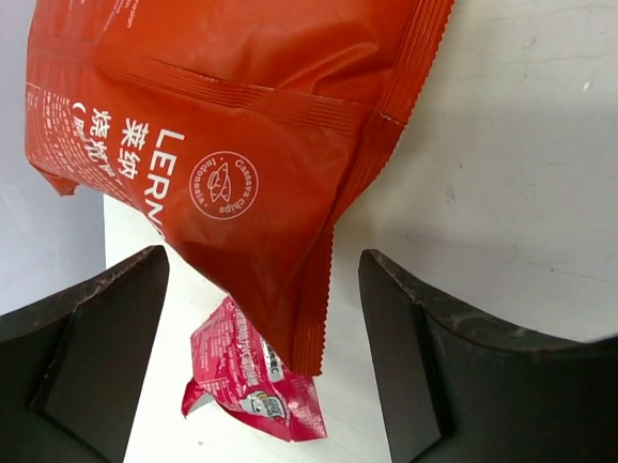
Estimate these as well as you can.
Out of the bag located at column 231, row 91 and the pink packet located at column 240, row 371, the TCP is closer to the bag.
